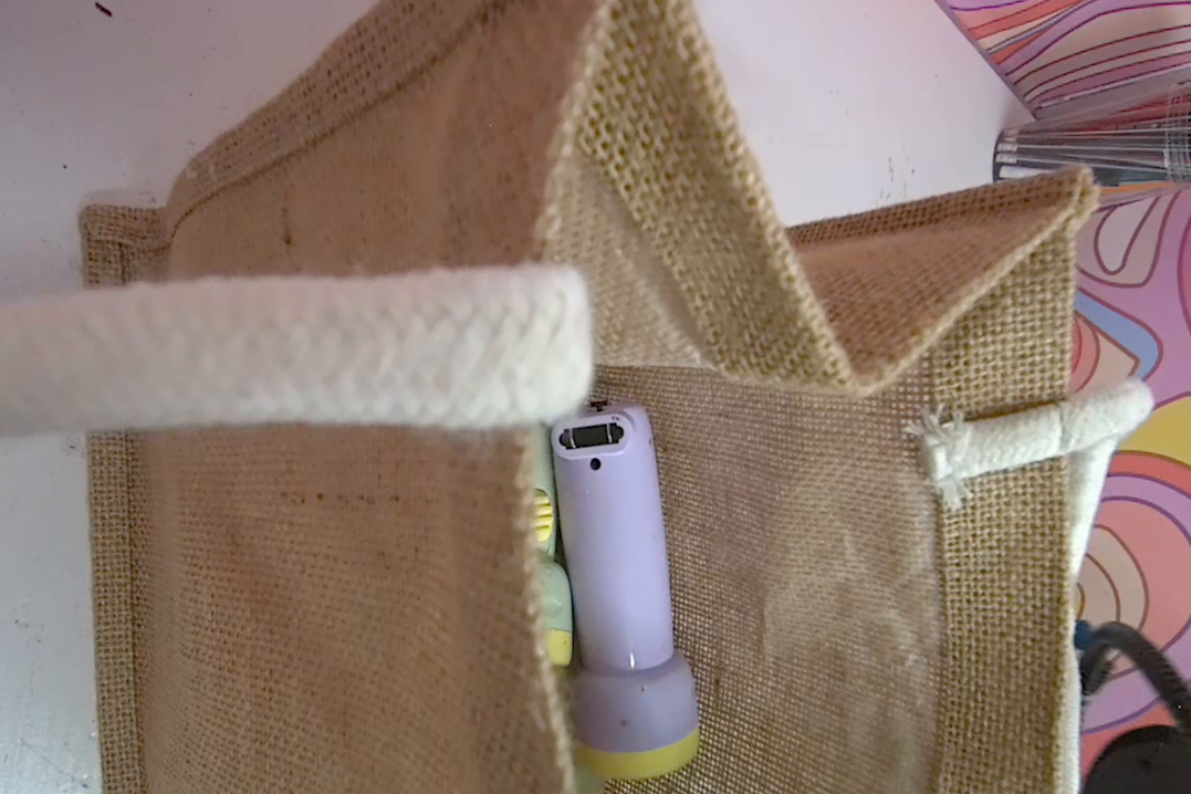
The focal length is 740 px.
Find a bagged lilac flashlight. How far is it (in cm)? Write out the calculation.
Pixel: (612, 556)
Edge pixels: (571, 600), (672, 584)
Size in the image = √((672 − 571)² + (600 − 584)²) = 102 px
Actual size ≈ 3.8 cm
Distance = focal length × actual size / size in the image = 740 × 3.8 / 102 = 27.6 cm
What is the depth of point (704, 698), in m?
0.274
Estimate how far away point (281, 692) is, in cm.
16.2
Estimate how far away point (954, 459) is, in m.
0.194
